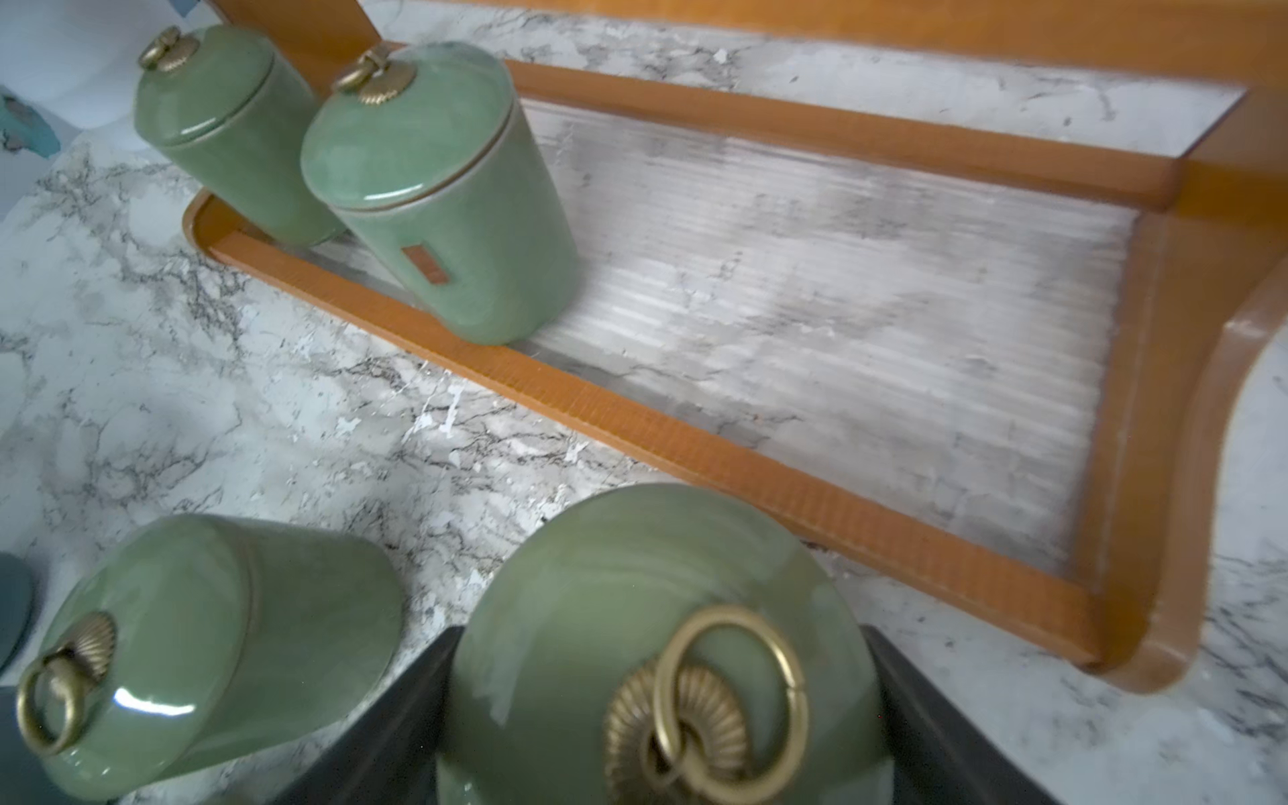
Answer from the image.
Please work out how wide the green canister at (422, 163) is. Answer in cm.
7.2
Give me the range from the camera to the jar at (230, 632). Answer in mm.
132
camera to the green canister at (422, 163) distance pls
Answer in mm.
144
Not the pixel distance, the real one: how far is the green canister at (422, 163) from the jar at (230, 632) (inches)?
5.7
